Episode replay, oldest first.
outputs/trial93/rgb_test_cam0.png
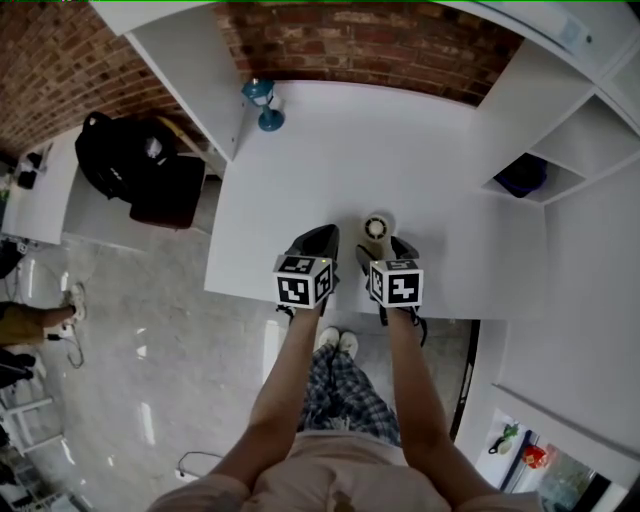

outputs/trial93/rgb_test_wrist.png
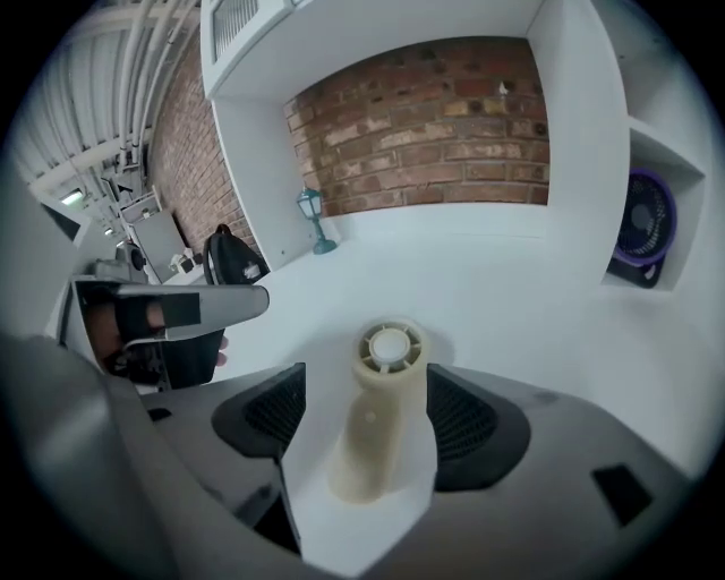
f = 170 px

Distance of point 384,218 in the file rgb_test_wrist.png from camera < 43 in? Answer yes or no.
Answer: Yes.
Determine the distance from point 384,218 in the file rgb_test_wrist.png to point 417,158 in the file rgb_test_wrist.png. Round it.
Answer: 8 in.
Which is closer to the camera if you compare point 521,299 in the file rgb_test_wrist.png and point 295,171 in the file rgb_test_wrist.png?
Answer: Point 521,299 in the file rgb_test_wrist.png.
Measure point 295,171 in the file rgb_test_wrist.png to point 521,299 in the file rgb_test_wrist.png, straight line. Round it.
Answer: 26 in.
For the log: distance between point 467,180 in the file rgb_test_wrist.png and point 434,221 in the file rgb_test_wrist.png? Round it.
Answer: 6 in.
